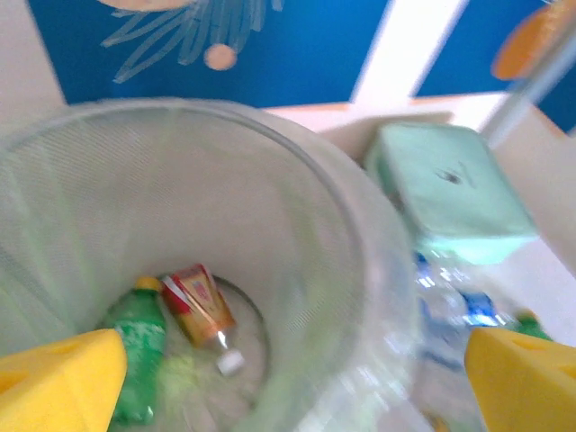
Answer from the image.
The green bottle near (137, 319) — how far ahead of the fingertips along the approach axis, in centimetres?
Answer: Around 23.8 centimetres forward.
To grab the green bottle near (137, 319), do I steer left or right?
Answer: Confirmed: left.
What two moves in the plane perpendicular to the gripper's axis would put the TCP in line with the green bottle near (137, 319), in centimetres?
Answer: Move 17.5 centimetres left and 20.7 centimetres down.
